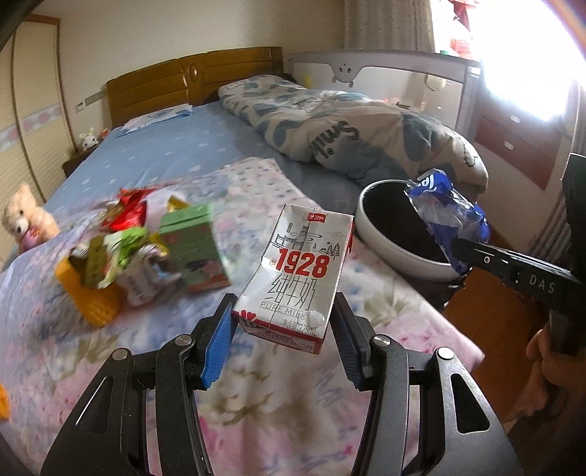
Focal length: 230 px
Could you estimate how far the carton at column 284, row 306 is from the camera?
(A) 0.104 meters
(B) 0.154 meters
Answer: (A)
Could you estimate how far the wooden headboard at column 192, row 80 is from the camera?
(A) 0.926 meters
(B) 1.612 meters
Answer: (B)
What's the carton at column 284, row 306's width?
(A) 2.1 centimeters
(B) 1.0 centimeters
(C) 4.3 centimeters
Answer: (C)
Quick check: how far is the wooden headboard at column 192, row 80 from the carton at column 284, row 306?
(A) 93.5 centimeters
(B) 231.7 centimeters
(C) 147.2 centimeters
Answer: (B)
